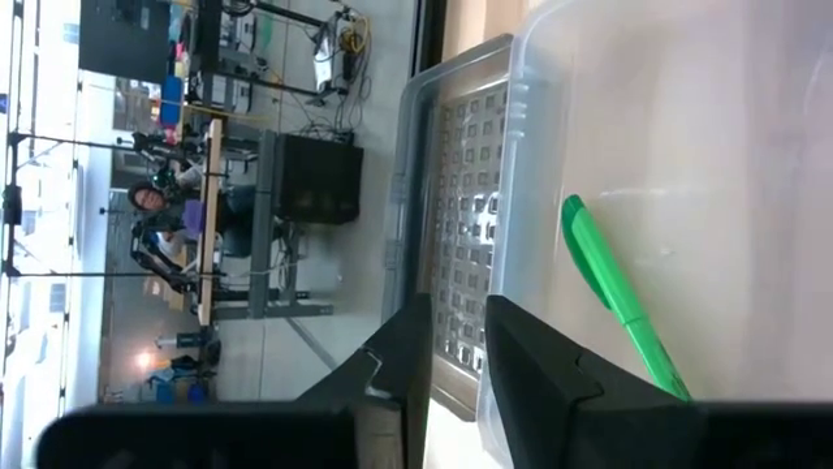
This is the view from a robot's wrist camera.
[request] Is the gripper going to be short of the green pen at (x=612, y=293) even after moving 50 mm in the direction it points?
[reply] Yes
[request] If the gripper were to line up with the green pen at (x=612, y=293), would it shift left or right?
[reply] right
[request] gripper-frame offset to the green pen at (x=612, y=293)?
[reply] Right 74 mm, down 31 mm and forward 69 mm
